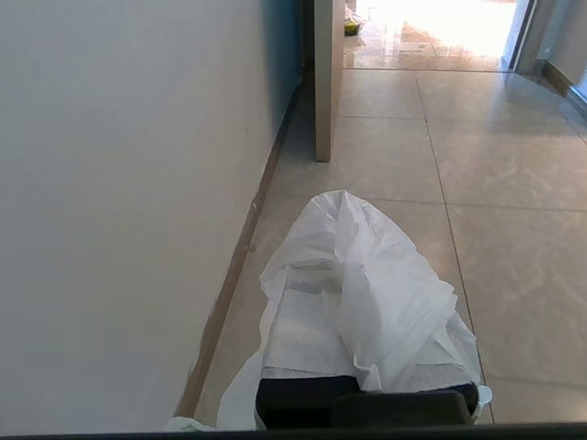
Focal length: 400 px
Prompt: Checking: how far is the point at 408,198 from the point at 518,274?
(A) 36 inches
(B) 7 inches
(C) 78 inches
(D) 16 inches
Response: D

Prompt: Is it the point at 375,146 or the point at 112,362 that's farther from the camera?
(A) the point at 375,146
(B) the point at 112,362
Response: A

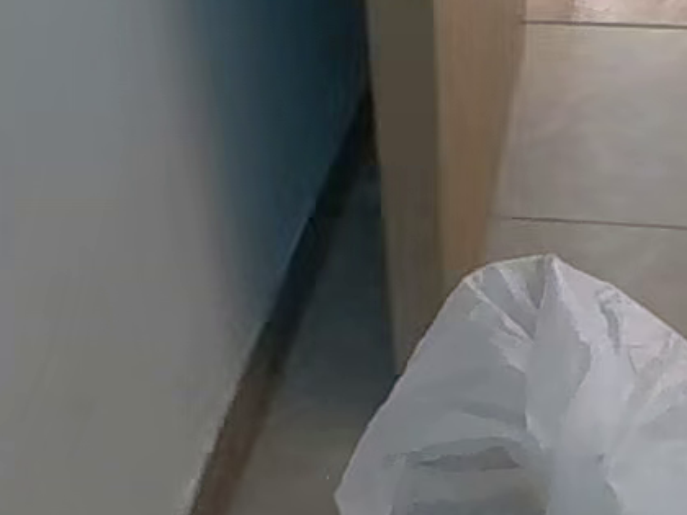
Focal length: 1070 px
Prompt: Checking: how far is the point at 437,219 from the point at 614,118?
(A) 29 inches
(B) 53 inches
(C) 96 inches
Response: A

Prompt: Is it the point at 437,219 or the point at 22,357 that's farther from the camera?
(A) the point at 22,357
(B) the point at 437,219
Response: B

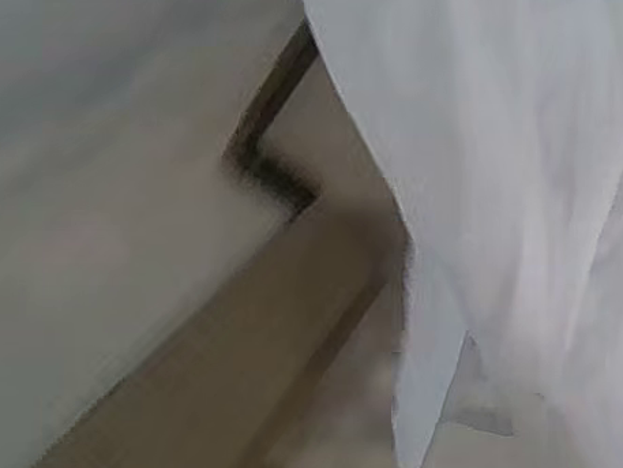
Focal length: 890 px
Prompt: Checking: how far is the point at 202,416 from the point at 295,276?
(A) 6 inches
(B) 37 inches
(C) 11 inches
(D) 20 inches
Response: A

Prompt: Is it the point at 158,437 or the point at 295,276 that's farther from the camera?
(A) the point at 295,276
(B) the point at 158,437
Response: A

